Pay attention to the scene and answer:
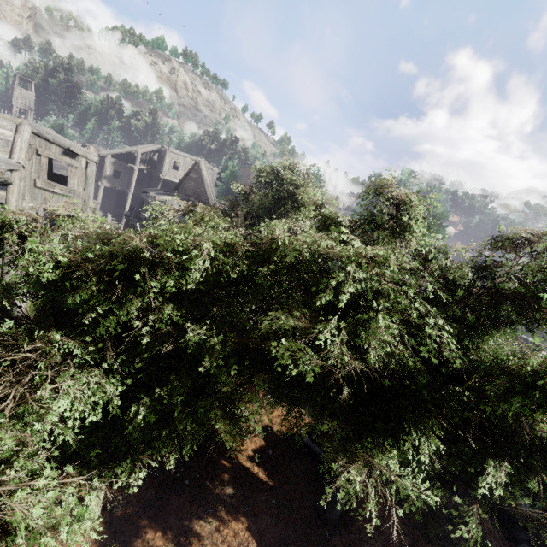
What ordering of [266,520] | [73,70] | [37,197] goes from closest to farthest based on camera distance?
[266,520], [37,197], [73,70]

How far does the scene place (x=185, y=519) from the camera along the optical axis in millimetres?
6711

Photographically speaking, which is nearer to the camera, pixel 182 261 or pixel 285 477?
pixel 182 261

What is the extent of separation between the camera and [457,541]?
780cm

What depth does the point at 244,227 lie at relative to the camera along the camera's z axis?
12625 mm

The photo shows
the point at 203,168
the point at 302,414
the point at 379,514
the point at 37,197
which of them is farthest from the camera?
the point at 203,168

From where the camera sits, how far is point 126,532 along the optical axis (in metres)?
6.39

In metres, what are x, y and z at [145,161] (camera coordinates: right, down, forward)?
(-16.91, -14.87, 36.19)

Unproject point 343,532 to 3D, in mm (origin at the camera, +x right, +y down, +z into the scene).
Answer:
(1779, 6602, 6984)

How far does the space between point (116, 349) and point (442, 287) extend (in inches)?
231

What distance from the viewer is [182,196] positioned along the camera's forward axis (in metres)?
22.1

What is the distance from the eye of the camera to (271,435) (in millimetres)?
9461

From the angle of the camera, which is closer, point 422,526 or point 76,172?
point 422,526

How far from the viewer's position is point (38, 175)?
444 inches

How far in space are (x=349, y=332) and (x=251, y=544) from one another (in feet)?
21.3

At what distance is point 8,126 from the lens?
9.99 m

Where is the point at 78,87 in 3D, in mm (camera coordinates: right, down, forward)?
(-46102, -43882, 64562)

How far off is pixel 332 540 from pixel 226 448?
3.63 m

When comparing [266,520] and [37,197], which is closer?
[266,520]

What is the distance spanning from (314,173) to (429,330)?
4466 centimetres

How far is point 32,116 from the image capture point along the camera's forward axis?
2392 inches

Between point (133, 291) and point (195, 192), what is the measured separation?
60.3 ft

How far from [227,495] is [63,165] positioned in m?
63.0
